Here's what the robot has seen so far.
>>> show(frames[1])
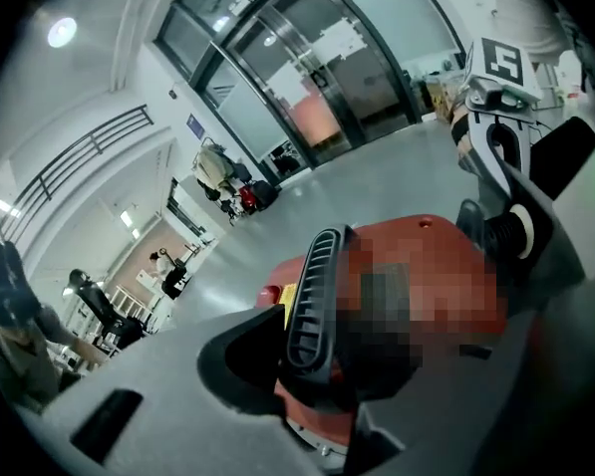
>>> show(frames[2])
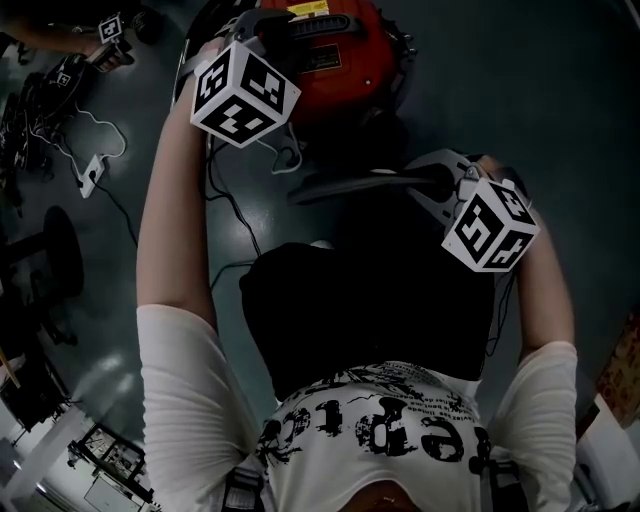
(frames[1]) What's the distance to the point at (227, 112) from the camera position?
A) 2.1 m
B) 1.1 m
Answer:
A
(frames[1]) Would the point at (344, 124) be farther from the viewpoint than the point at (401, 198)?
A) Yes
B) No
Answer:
A
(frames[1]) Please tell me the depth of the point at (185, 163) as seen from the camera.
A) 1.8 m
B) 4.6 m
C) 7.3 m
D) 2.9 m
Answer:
D
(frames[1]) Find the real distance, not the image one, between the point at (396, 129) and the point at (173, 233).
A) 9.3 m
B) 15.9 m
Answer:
A
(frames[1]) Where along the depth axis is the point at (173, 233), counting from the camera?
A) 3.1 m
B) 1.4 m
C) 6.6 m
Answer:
C
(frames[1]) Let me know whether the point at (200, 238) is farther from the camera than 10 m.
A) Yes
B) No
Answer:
B
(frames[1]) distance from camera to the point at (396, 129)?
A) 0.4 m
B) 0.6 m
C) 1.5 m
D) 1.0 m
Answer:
C
